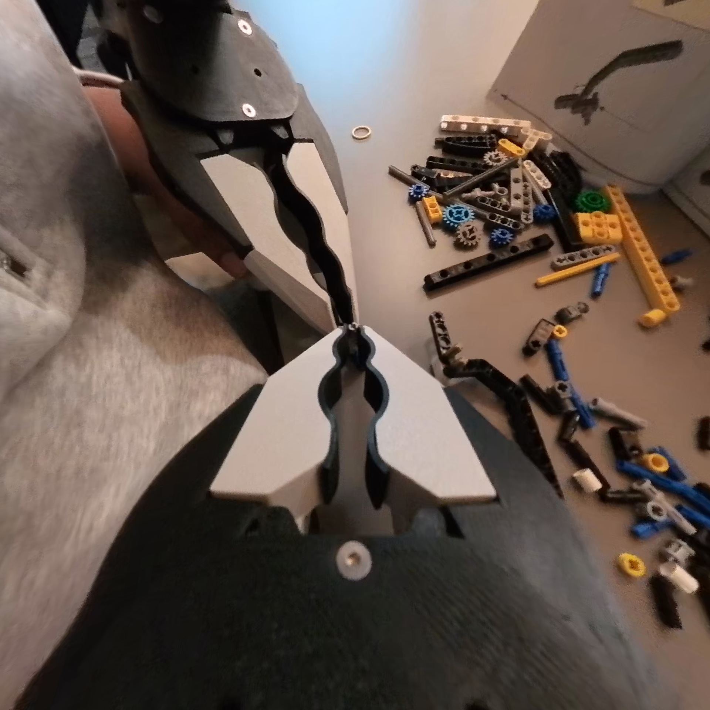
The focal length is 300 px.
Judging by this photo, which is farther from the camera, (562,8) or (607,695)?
(562,8)

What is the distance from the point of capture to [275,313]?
0.628ft

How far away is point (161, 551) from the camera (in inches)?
2.14

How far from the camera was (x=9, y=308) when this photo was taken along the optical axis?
0.300 feet

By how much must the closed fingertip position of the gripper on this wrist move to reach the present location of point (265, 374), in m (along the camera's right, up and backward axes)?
(-0.052, -0.026, -0.020)

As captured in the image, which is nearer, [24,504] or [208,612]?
[208,612]

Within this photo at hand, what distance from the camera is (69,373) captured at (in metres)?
0.12

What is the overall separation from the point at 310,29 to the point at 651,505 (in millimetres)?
517

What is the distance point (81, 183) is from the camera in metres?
0.13

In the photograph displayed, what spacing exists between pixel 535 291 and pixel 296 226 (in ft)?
0.49

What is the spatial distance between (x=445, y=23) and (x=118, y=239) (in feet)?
1.34

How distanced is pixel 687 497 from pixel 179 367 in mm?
241

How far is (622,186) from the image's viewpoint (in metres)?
0.20

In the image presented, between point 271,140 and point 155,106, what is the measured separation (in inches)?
1.96

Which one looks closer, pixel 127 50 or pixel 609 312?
pixel 127 50

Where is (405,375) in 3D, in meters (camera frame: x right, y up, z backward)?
(0.017, -0.007, -0.100)

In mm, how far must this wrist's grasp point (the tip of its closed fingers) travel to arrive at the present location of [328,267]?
40

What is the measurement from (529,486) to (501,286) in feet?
0.50

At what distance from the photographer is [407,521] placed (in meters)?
0.07

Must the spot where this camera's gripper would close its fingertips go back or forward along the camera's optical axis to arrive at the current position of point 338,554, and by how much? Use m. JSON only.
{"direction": "back", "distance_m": 0.102}

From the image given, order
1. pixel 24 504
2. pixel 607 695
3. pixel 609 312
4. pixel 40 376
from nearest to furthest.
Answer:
1. pixel 607 695
2. pixel 24 504
3. pixel 40 376
4. pixel 609 312

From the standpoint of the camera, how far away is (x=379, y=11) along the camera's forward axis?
13.56 inches

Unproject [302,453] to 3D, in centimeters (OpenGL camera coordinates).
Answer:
(-1.3, -2.4, -7.2)

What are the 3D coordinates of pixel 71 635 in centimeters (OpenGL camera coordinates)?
(-4.3, -4.3, -4.5)

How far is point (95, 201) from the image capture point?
0.457ft

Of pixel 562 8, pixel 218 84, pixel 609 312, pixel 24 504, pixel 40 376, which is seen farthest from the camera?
pixel 562 8

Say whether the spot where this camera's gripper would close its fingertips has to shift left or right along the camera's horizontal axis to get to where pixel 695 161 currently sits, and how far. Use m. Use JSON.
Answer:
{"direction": "right", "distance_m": 0.216}
